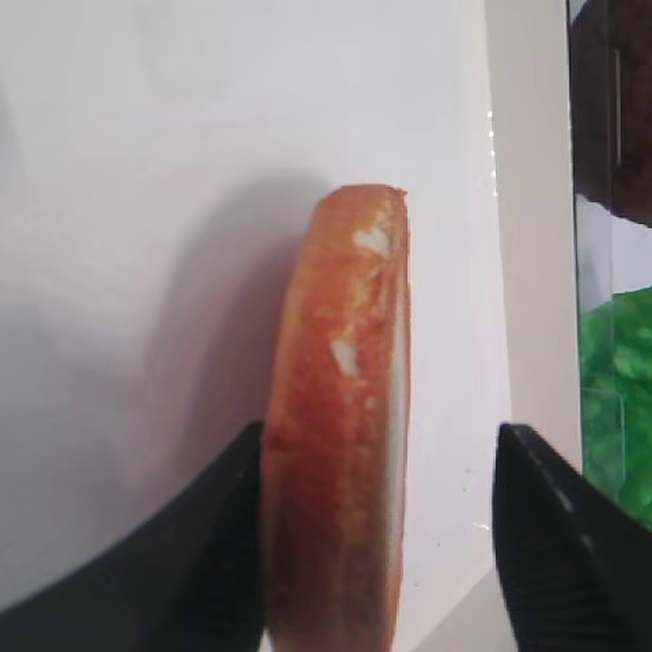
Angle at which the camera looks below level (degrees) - 45 degrees
